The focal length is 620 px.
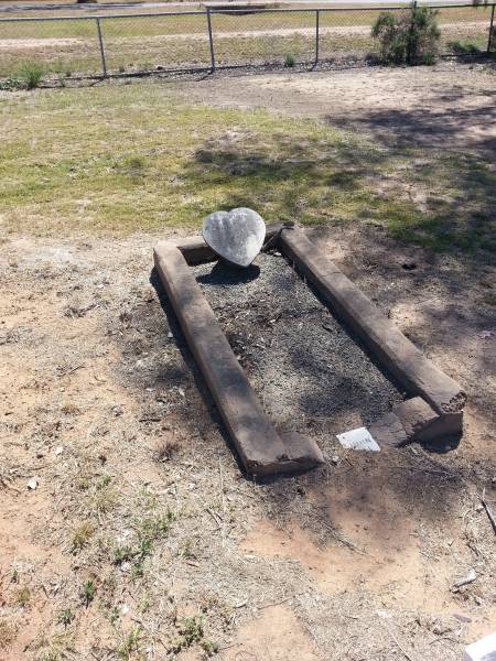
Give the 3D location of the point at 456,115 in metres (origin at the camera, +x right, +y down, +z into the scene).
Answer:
(3.31, -3.42, 9.90)

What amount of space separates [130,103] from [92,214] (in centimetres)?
534

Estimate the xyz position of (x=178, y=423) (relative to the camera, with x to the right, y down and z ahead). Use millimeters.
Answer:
(-402, 535, 3584)

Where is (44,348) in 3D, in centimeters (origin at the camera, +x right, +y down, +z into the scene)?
(-142, 13, 435)

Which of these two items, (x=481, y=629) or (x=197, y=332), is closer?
(x=481, y=629)

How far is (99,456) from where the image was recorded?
3361mm

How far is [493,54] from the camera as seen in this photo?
14570 millimetres

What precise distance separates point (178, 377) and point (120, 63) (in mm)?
12795

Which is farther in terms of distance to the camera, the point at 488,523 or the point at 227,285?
the point at 227,285

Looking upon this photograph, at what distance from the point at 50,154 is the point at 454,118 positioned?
20.0 feet

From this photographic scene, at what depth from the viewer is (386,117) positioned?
32.2 ft

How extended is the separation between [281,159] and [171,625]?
6369 millimetres

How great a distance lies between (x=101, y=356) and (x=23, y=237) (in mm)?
2406

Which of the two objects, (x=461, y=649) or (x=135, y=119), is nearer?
(x=461, y=649)

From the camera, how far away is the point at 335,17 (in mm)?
23547

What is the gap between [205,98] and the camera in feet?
37.1

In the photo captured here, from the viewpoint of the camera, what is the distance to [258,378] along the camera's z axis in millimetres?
3904

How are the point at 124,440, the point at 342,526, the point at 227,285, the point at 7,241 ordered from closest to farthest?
the point at 342,526 < the point at 124,440 < the point at 227,285 < the point at 7,241

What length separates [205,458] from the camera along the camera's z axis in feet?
10.9

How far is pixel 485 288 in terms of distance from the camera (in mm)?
4945

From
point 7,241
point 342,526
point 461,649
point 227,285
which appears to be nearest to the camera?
point 461,649

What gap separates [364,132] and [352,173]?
77.9 inches

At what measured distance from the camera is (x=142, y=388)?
389 cm
